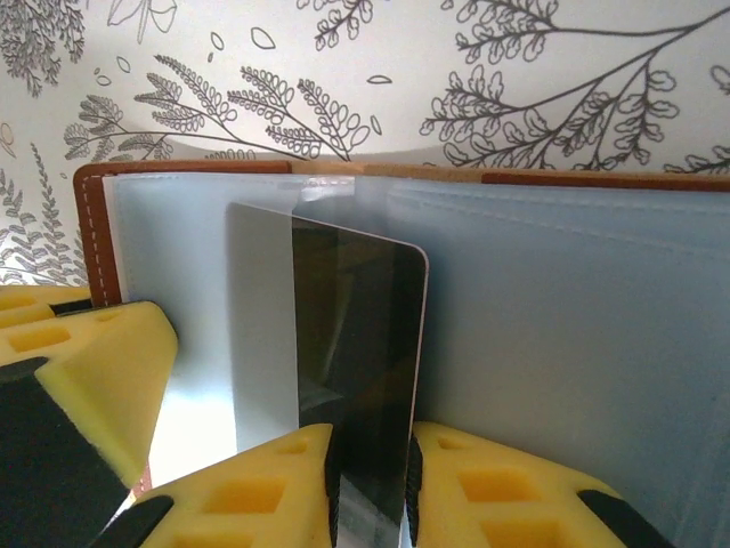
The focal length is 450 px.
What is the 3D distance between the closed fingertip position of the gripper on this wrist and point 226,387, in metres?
0.045

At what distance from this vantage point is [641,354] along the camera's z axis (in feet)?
0.209

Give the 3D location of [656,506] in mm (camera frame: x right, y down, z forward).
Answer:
(45, 36, 68)

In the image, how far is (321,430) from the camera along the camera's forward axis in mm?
84

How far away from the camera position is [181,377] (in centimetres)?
12.4

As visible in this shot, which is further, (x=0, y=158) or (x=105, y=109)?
(x=0, y=158)

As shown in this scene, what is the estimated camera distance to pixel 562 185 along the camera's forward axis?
0.227 feet

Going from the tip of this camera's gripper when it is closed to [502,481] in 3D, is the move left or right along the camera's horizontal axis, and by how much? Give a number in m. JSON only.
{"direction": "right", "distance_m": 0.020}

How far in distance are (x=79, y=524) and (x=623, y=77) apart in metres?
0.123

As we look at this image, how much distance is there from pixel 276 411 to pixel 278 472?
36mm

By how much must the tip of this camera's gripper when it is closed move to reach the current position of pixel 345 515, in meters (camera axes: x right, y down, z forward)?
(-0.006, 0.017, 0.004)

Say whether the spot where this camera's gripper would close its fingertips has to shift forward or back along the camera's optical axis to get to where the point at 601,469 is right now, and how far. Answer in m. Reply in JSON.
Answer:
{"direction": "back", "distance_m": 0.023}

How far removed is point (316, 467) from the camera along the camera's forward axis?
0.232 feet

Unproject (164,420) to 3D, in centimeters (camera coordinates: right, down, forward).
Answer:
(-6.1, 4.4, 13.3)

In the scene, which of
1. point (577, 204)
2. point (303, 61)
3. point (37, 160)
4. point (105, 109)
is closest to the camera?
point (577, 204)

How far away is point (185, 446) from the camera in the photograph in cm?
13.1

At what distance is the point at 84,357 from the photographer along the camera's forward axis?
0.276ft

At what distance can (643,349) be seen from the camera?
0.208 feet

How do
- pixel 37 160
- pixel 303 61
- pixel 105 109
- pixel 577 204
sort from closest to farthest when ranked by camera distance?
pixel 577 204 < pixel 303 61 < pixel 105 109 < pixel 37 160

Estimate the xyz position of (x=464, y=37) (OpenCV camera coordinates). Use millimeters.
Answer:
(16, -39, 73)

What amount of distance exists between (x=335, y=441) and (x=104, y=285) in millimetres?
74

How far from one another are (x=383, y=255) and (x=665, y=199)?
4.2 centimetres

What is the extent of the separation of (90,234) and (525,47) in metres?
0.107

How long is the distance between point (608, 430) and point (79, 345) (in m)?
0.097

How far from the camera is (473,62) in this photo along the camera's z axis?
74 mm

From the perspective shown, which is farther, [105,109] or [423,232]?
[105,109]
